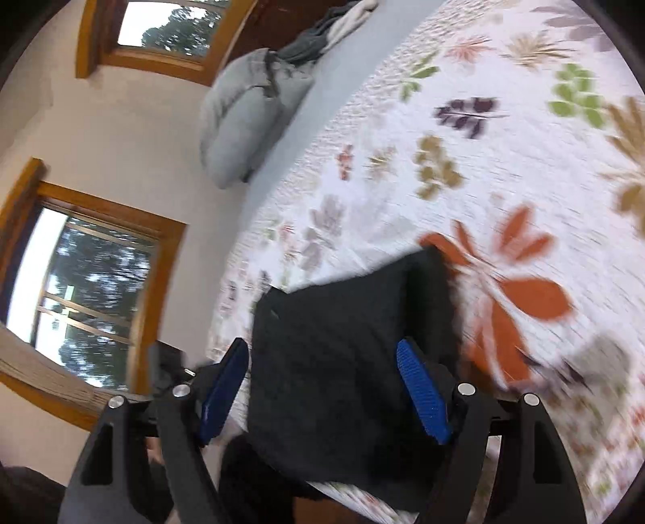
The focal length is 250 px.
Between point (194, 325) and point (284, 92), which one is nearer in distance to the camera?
point (284, 92)

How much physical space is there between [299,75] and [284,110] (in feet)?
0.76

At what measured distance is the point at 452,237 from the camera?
7.95 inches

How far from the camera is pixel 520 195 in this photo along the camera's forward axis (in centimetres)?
14.4

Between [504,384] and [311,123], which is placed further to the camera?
[311,123]

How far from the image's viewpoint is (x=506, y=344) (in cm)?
13.3

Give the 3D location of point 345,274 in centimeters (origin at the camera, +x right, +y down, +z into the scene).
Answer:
(3.4, 0.1, 36.0)

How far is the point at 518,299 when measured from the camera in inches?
5.22

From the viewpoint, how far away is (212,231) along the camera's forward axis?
1921 mm

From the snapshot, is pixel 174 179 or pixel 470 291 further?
pixel 174 179

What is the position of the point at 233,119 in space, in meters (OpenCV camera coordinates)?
(-0.453, -0.790, 1.020)

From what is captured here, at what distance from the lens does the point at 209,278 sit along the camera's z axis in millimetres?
1788

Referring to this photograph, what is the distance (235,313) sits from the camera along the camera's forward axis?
2.848 ft

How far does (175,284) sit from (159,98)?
181.1cm

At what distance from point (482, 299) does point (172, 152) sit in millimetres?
2614

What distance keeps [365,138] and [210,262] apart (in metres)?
1.73

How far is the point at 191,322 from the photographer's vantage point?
1.61 metres

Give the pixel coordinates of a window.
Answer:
(81, 298)
